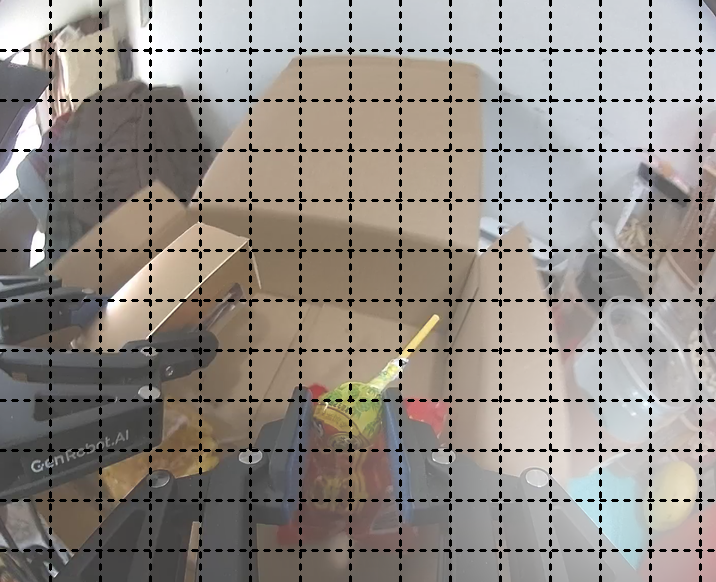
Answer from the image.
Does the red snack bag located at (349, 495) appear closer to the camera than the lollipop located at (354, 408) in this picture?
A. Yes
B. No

B. No

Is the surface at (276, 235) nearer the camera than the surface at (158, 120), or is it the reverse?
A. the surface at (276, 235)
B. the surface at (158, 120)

A. the surface at (276, 235)

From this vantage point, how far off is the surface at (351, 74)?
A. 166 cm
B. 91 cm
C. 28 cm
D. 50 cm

C. 28 cm

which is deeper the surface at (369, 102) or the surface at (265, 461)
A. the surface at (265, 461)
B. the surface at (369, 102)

B. the surface at (369, 102)

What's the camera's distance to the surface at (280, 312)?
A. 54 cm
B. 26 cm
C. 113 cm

B. 26 cm

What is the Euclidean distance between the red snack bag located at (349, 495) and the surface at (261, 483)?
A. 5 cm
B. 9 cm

B. 9 cm

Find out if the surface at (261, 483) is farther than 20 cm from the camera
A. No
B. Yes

A. No

